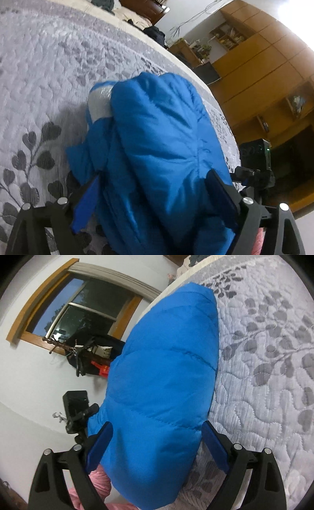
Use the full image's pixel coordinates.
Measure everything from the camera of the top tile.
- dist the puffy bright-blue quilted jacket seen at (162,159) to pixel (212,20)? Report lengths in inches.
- about 144.5 in
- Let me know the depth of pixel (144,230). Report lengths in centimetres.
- about 9.1 cm
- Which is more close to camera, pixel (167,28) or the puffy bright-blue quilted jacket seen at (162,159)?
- the puffy bright-blue quilted jacket seen at (162,159)
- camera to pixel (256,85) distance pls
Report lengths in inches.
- about 59.3 in
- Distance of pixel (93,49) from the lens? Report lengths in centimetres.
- about 27.3 cm
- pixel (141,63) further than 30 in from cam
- no
